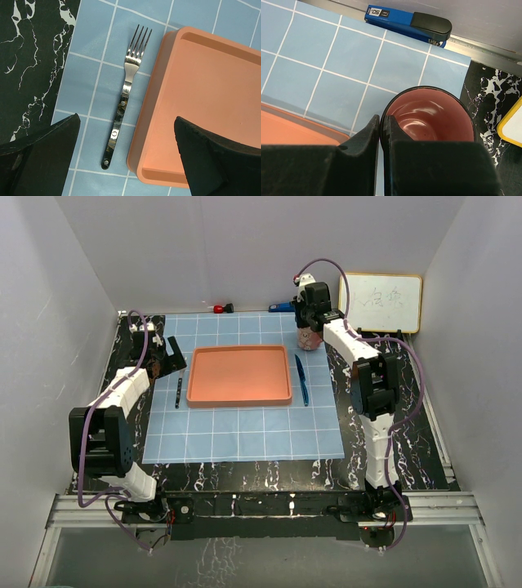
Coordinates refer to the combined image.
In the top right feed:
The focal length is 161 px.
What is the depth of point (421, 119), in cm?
18.6
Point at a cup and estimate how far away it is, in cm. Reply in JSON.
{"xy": [432, 118], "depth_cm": 17.9}
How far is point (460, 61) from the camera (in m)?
0.276
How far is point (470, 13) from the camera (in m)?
0.240
